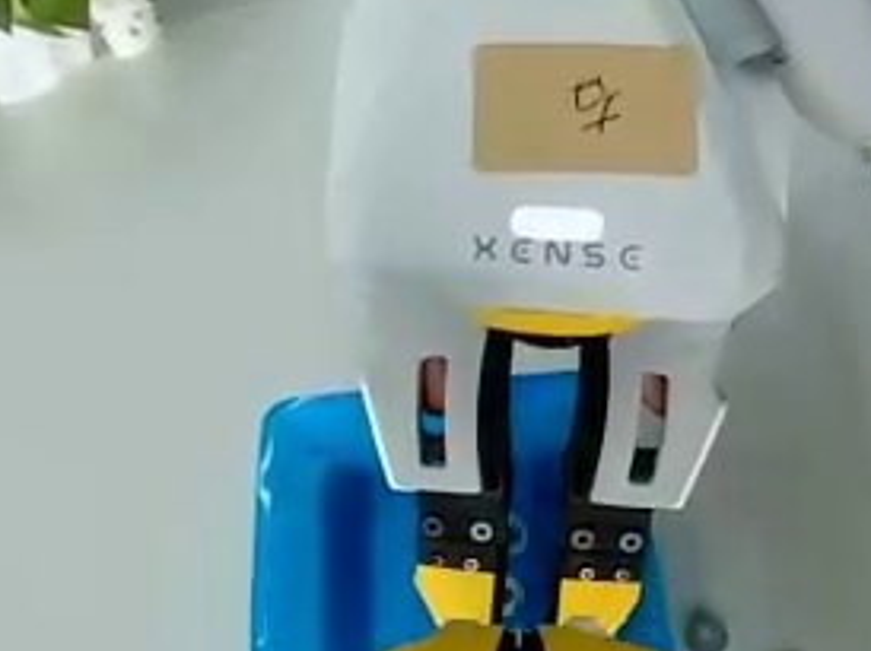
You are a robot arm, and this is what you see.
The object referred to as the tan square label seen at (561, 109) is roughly 1.0 inches long.
